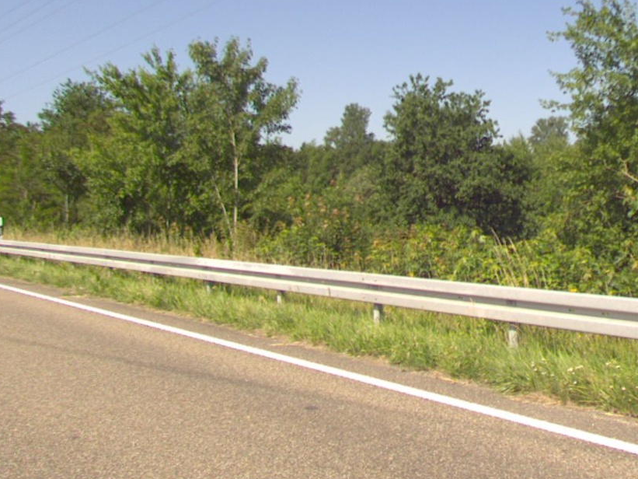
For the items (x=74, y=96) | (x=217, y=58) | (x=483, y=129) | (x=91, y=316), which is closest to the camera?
(x=91, y=316)

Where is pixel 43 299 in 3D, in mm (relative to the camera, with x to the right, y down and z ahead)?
(-4555, 952, 14012)

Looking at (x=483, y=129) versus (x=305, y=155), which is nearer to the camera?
(x=305, y=155)

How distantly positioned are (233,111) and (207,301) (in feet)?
42.5

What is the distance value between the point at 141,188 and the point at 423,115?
17.0 meters

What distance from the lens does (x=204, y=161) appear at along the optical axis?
22938 millimetres

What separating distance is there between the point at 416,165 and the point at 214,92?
55.0ft

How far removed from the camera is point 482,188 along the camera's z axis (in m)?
34.1

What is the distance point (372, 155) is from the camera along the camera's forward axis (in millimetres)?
36589

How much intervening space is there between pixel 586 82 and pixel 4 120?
169 ft

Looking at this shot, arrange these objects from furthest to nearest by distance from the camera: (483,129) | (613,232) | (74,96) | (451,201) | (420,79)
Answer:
1. (74,96)
2. (451,201)
3. (420,79)
4. (483,129)
5. (613,232)

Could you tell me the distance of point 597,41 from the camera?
12.4 meters

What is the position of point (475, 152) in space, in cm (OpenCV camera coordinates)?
(746, -400, 3620)

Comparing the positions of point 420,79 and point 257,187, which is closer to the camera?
point 257,187

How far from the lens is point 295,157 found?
23527 millimetres

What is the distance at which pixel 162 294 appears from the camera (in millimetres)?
11981

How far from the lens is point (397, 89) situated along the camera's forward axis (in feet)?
126

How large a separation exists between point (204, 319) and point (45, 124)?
5343 cm

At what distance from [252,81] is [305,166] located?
2940mm

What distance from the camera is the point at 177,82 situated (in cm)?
2526

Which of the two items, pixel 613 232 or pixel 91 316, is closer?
pixel 91 316

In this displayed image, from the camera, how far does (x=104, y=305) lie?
12.7 m

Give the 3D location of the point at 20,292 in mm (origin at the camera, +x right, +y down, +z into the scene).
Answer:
(-5340, 917, 15236)
